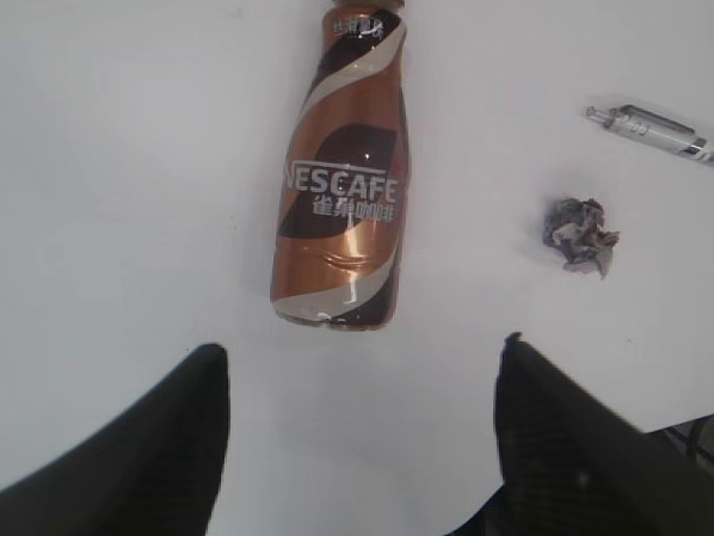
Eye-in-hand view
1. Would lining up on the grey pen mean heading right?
yes
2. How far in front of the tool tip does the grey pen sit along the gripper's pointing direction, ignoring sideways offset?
20.1 centimetres
